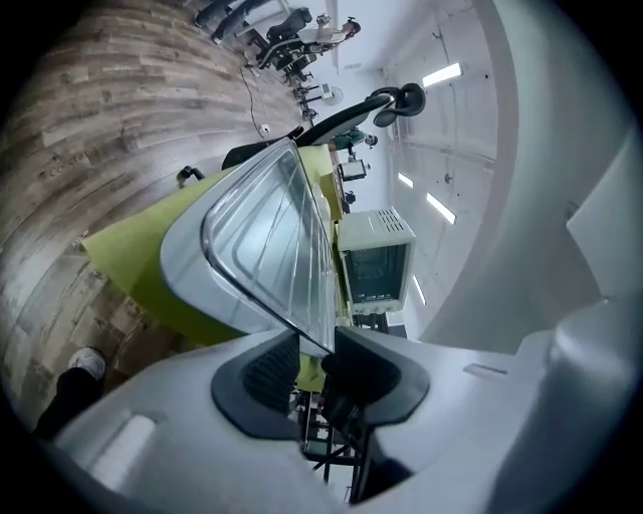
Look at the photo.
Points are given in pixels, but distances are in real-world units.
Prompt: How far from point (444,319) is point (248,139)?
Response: approximately 380 cm

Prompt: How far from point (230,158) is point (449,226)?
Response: approximately 429 cm

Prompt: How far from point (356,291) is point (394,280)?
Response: approximately 18 cm

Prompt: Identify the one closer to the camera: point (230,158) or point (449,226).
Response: point (230,158)

